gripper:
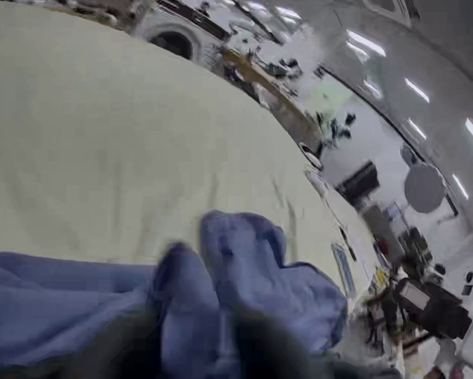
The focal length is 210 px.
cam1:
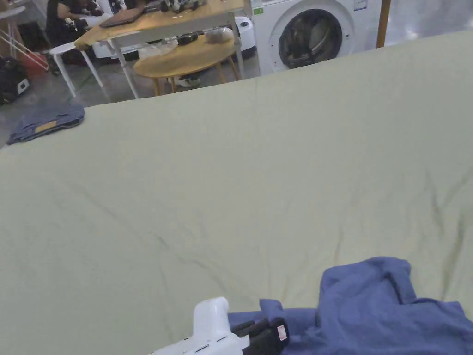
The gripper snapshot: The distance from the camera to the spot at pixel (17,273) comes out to 67 mm.
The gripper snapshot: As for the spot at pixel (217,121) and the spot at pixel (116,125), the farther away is the spot at pixel (217,121).
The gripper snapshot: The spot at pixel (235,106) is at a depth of 675 mm.
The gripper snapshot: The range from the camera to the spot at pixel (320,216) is 544 mm.
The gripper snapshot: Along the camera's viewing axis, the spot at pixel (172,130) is 292 mm out.
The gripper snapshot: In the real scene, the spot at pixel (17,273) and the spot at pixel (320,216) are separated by 595 mm, point to point.
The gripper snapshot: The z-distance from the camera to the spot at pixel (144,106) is 281 mm.
